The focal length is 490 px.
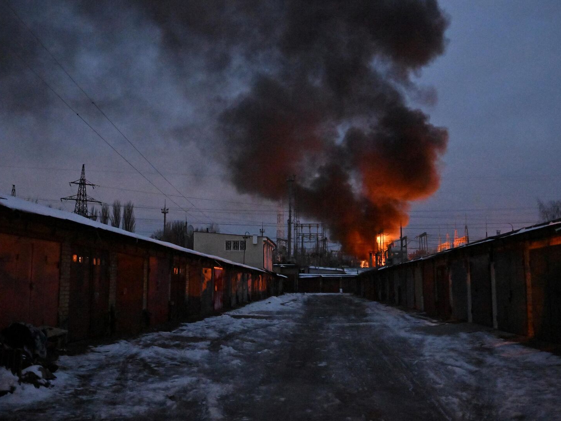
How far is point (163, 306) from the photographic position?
1794 centimetres

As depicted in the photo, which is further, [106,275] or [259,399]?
[106,275]

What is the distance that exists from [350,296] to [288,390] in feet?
166

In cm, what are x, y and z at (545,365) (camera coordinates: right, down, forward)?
(486, 285, 896)

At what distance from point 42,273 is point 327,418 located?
737 centimetres

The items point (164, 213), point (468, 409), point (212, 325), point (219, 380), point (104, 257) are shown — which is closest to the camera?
point (468, 409)

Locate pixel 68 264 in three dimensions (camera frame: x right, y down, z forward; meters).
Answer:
(-5.03, 1.28, 11.61)

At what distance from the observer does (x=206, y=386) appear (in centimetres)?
779

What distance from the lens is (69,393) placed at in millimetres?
6988

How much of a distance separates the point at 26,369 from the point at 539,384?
7717 mm

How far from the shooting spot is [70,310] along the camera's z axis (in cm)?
1158

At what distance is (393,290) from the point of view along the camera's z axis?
36184mm

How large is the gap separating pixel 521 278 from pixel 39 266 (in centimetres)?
1237

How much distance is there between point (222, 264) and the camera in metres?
28.2

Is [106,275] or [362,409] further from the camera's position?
[106,275]

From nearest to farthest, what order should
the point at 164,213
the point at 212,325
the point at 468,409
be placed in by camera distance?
the point at 468,409
the point at 212,325
the point at 164,213

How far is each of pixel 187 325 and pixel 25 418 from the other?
474 inches

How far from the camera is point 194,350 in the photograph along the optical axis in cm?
1141

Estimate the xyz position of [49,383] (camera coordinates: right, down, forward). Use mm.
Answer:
(-3376, 2534, 7166)

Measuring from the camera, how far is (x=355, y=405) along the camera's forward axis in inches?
258

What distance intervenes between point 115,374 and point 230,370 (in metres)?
2.04

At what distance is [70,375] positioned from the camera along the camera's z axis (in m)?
7.98

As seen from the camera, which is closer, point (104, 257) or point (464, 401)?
point (464, 401)
